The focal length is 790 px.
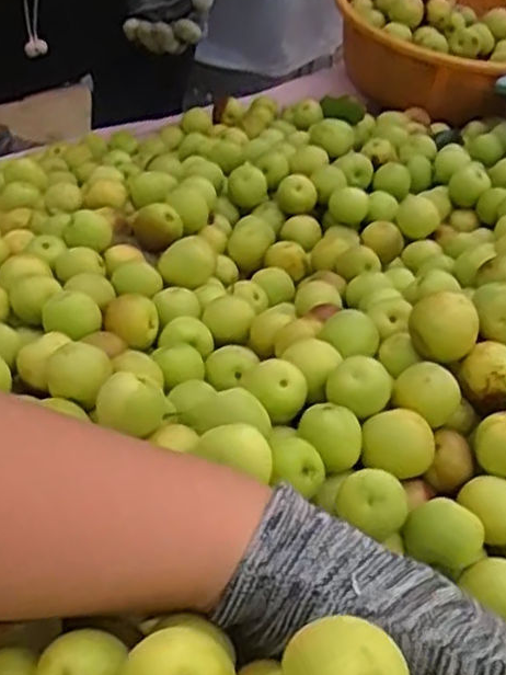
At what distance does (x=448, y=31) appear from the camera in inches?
33.81

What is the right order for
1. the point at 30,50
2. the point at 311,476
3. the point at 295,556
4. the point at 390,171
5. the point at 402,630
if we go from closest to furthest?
the point at 402,630
the point at 295,556
the point at 311,476
the point at 390,171
the point at 30,50

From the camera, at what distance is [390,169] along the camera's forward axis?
67.4 cm

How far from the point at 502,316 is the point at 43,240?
300 mm

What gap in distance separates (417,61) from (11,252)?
0.502 m

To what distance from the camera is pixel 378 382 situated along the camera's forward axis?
38.2 cm

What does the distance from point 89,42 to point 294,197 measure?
394 mm

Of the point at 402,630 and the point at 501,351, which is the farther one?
the point at 501,351

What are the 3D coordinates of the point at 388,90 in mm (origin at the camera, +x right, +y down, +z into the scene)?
(143, -260, 850)

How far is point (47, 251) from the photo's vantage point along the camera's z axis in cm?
52.8

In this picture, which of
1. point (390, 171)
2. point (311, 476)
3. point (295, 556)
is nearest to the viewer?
point (295, 556)

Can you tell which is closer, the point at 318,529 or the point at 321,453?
the point at 318,529

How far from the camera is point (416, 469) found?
1.239 feet

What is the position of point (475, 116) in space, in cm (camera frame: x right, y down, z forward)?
(23.7, -23.3, 85.4)

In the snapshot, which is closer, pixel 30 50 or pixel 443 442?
pixel 443 442

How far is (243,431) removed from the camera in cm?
33.4

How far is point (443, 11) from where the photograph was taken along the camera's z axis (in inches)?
33.30

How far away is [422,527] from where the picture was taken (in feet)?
1.152

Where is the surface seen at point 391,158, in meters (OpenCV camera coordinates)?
(0.118, -0.152, 0.683)

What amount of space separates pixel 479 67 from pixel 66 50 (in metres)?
0.448

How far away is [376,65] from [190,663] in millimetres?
740

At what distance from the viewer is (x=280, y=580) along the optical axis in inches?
9.71

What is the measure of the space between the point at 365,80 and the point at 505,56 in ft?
0.505
